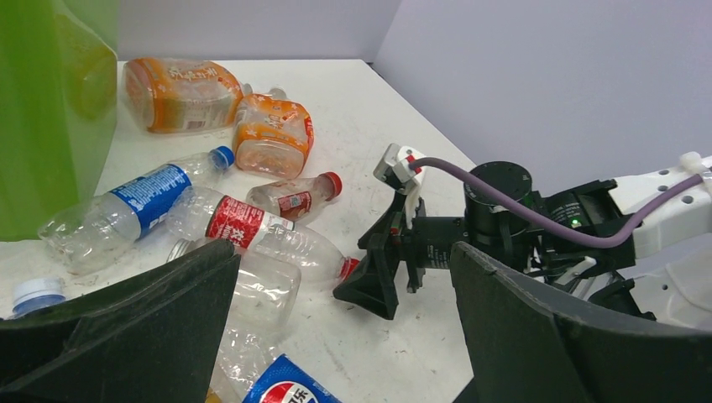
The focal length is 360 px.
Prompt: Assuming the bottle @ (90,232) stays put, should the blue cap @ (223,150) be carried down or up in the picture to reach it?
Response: down

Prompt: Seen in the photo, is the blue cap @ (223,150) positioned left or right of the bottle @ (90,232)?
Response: right

